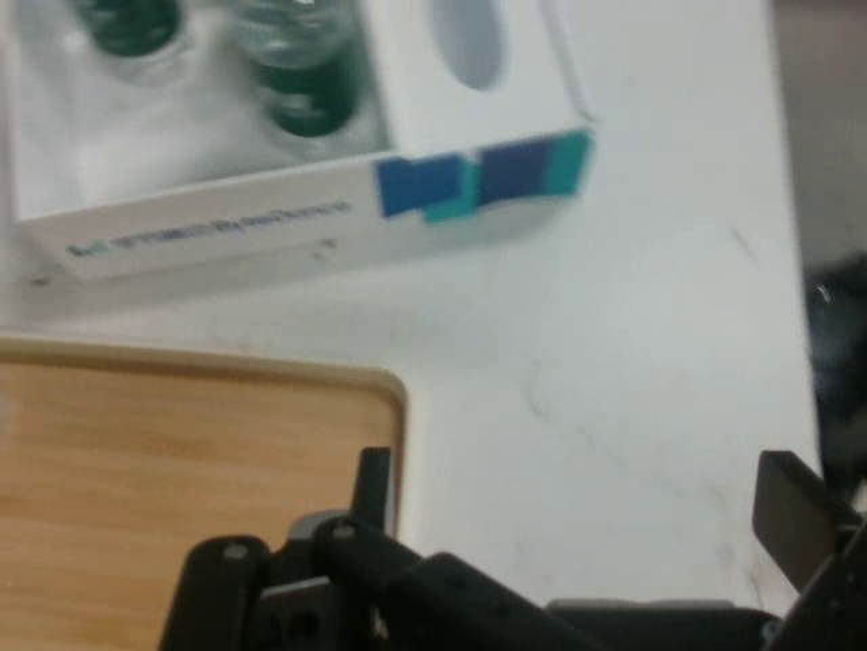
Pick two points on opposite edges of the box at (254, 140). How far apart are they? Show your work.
Real size ≈ 29.4 cm
Edges: (12, 140), (591, 140)
Size in pixels = 591 − 12 = 579 px
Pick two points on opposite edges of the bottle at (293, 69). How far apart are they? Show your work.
Real size ≈ 5.5 cm
Edges: (254, 69), (359, 69)
Size in pixels = 359 − 254 = 105 px
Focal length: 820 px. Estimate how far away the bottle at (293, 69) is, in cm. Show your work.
Depth = focal length × real size ÷ size in pixels = 820 × 5.5 ÷ 105 = 43.0 cm
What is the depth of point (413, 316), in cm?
46.4
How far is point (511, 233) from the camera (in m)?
0.481
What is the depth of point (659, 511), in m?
0.427
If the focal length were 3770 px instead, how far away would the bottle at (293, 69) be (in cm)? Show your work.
Depth = focal length × real size ÷ size in pixels = 3770 × 5.5 ÷ 105 = 197.5 cm
